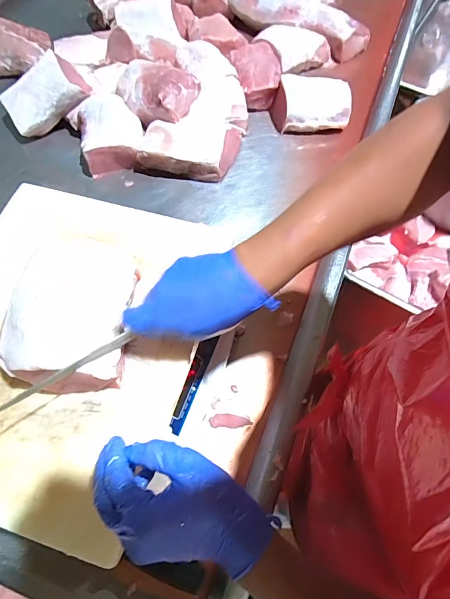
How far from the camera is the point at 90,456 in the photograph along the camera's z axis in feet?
1.223

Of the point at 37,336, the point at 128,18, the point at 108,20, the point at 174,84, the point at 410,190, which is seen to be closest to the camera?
the point at 410,190

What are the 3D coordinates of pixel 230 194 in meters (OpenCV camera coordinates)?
(0.012, -0.208, 0.767)

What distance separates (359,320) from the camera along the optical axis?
39.85 inches

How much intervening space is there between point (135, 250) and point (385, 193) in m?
0.289

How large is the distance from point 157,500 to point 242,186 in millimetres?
636

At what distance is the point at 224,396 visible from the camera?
0.571 metres

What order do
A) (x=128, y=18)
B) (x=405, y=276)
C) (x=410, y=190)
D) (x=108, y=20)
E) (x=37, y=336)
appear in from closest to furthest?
(x=410, y=190)
(x=37, y=336)
(x=128, y=18)
(x=108, y=20)
(x=405, y=276)

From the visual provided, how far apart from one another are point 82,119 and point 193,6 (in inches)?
19.76

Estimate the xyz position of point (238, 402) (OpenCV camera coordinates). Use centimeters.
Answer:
(2.1, 15.7, 56.6)

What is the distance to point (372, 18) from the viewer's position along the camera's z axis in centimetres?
106.3

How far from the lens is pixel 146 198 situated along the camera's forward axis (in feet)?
2.479

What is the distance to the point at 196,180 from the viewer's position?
0.779m

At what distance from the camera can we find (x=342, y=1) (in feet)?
3.413

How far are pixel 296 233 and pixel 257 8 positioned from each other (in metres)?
0.934

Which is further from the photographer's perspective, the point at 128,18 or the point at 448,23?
the point at 448,23

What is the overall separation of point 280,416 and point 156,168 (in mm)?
540

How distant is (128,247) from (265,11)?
0.855m

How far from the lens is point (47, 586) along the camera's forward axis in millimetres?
450

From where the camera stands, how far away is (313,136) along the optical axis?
0.848m

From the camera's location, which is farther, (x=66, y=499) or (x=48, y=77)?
(x=48, y=77)

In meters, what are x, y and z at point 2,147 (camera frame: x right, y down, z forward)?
(-0.483, -0.330, 0.848)

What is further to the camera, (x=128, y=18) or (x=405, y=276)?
(x=405, y=276)
